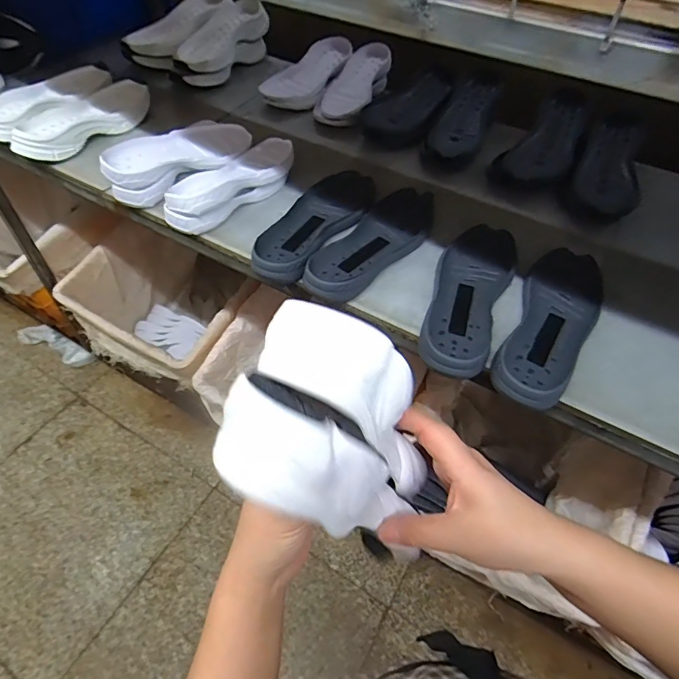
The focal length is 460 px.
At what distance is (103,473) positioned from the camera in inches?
55.60

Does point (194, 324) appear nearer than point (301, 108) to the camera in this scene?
No

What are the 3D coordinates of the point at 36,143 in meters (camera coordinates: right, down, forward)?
(-0.547, -0.354, 0.828)

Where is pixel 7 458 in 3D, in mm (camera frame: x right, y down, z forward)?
(-1062, 382, 1466)

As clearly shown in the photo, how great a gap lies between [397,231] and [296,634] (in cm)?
106.7

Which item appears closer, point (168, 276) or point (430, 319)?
point (430, 319)

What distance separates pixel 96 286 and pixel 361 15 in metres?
1.176

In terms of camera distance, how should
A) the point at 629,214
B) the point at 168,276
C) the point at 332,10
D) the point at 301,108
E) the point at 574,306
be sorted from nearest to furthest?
the point at 332,10, the point at 574,306, the point at 629,214, the point at 301,108, the point at 168,276

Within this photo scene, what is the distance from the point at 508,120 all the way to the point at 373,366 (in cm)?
95.0

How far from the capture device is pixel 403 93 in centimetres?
103.9

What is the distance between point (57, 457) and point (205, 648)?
1450mm

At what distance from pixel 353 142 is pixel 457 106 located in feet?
0.785

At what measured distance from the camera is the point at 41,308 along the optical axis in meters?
1.401

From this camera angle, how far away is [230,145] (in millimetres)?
845

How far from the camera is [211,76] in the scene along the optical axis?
1058 millimetres

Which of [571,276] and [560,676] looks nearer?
[571,276]

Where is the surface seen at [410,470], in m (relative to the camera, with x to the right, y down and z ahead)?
(0.052, 0.095, 0.333)

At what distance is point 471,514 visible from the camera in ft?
0.952

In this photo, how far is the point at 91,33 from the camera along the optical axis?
1056 millimetres

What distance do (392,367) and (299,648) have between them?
48.23 inches

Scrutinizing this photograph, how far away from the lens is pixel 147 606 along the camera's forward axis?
122.0 centimetres

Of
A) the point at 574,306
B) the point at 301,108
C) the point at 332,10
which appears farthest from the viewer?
the point at 301,108

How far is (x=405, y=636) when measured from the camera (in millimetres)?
1206
